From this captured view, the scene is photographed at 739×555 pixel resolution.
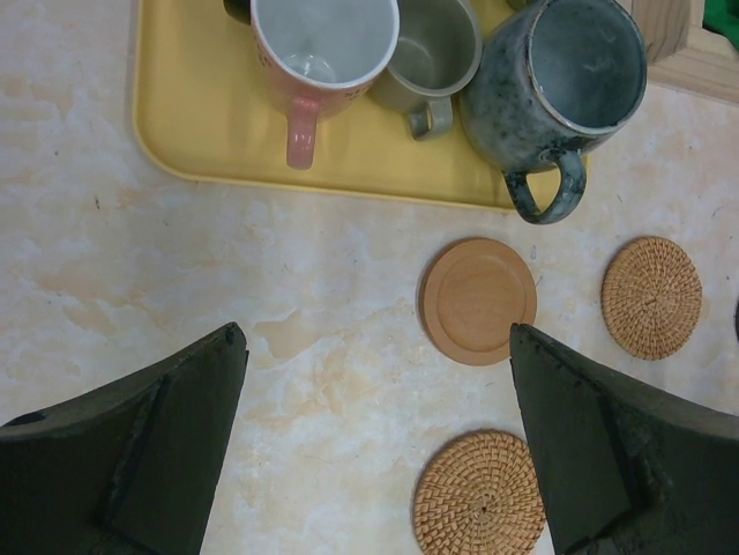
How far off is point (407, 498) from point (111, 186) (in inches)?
10.83

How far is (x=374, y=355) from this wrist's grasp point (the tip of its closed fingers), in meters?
0.158

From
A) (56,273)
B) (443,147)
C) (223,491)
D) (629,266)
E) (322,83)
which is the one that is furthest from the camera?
(629,266)

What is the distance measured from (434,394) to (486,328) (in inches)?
2.33

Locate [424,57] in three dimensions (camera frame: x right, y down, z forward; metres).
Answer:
(0.033, -0.146, 0.298)

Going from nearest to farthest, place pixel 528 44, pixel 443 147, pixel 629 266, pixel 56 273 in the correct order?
pixel 528 44, pixel 56 273, pixel 443 147, pixel 629 266

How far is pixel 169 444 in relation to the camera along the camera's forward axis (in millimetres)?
96

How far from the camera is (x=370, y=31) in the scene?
0.755 ft

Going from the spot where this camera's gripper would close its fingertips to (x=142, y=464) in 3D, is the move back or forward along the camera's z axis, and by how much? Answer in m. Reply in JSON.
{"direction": "back", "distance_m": 0.064}

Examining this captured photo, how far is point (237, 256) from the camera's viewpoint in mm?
280

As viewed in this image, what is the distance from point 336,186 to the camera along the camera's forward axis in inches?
11.55

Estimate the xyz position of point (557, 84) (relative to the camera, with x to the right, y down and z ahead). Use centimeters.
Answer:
(11.9, -12.6, 29.2)

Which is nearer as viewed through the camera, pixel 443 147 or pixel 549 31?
pixel 549 31

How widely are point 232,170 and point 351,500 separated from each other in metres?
0.227

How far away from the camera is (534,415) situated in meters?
0.126

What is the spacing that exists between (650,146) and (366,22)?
10.51 inches

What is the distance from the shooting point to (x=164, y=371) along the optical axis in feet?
0.333

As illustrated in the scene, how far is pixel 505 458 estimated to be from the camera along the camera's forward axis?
0.324m

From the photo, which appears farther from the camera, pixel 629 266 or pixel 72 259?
pixel 629 266

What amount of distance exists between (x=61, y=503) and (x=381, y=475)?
266 millimetres

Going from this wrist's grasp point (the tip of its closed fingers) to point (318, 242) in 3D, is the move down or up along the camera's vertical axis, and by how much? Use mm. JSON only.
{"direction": "up", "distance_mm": 42}

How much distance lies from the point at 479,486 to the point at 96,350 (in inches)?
10.47

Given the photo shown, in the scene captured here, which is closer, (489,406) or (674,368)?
(489,406)

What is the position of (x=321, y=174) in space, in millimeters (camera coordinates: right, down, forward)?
(-35, -67, 291)

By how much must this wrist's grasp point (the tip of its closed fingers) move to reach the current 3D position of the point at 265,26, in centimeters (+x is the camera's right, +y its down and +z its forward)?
(-5.2, -13.6, 5.7)

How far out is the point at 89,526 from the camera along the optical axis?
7.1 centimetres

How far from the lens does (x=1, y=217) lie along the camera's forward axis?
246 millimetres
